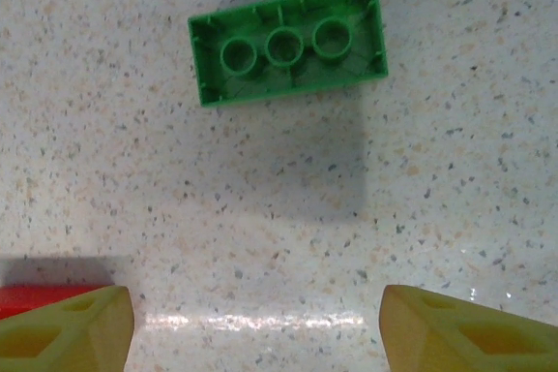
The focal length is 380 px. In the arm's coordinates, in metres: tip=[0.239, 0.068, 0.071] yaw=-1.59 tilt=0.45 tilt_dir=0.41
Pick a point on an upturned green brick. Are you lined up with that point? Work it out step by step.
Upturned green brick: at (287, 42)
Going straight down, the gripper lands at: (284, 242)
Error right in the image ≈ 0.003 m
Error up in the image ≈ 0.077 m
Image right, in the arm's axes = (cos(yaw), sin(yaw)) = (cos(-1.59), sin(-1.59)) = (-0.019, -1.000)
Image up, in the arm's axes = (-sin(yaw), cos(yaw)) = (1.000, -0.019)
Move = error right × image right + error up × image up = 0.003 × (-0.019, -1.000) + 0.077 × (1.000, -0.019) = (0.077, -0.004) m
Goal = tip + move = (0.239, 0.068) + (0.077, -0.004) = (0.316, 0.064) m
Distance to move = √(0.077² + (-0.004)²) = 0.077 m
Lined up (within 0.02 m)? 0.077 ≥ 0.02, so no
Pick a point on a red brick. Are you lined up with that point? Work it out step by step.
Red brick: at (7, 301)
Going straight down, the gripper lands at: (284, 242)
Error right in the image ≈ -0.117 m
Error up in the image ≈ -0.026 m
Image right, in the arm's axes = (cos(yaw), sin(yaw)) = (cos(-1.59), sin(-1.59)) = (-0.019, -1.000)
Image up, in the arm's axes = (-sin(yaw), cos(yaw)) = (1.000, -0.019)
Move = error right × image right + error up × image up = -0.117 × (-0.019, -1.000) + (-0.026) × (1.000, -0.019) = (-0.024, 0.117) m
Goal = tip + move = (0.239, 0.068) + (-0.024, 0.117) = (0.215, 0.185) m
Distance to move = √((-0.024)² + 0.117²) = 0.119 m
Lined up (within 0.02 m)? 0.119 ≥ 0.02, so no
